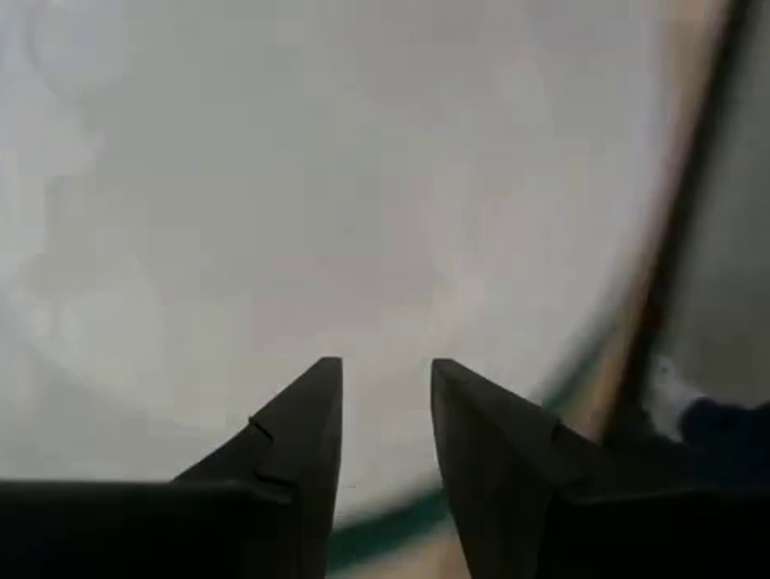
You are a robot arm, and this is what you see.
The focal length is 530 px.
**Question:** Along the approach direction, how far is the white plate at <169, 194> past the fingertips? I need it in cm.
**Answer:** 8.0 cm.

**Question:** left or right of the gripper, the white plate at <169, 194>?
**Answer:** Left.

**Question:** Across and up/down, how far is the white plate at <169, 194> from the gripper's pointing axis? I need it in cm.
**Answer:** Left: 6.6 cm, up: 2.6 cm.

